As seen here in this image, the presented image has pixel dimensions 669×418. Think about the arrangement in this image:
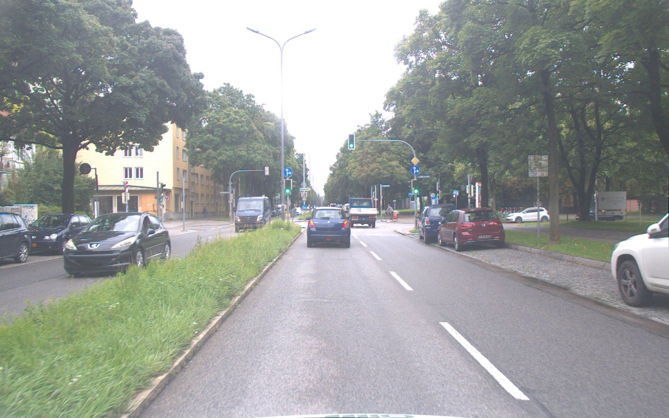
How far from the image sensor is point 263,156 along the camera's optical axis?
7197 centimetres

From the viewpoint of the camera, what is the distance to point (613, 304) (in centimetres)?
919

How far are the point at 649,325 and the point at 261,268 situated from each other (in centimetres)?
745

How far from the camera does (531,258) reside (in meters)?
16.1

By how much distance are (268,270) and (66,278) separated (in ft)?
15.3

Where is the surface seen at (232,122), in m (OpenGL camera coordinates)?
(-13.86, 10.33, -72.92)

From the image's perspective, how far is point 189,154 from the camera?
2707 inches

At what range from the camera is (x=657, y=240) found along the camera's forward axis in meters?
8.36

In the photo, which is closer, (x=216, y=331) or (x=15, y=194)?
(x=216, y=331)

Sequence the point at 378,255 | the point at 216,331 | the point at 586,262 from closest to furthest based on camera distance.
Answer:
the point at 216,331 < the point at 586,262 < the point at 378,255

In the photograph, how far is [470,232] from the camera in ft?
65.1

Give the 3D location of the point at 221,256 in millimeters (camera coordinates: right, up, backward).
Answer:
(-2352, -969, -11204)

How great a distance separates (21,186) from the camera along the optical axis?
37525 mm

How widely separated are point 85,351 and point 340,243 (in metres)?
16.7

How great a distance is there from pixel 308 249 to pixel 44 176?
29613 mm

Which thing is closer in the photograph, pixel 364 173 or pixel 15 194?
pixel 15 194

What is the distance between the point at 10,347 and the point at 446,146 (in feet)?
85.0

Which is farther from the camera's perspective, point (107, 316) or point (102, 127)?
point (102, 127)

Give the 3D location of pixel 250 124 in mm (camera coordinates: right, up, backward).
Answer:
(-11294, 9840, -71287)

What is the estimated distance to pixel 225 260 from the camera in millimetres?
10655

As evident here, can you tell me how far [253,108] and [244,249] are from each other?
66487mm

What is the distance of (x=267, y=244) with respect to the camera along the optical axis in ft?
51.3

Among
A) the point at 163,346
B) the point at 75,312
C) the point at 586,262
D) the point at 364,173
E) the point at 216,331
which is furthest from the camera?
the point at 364,173
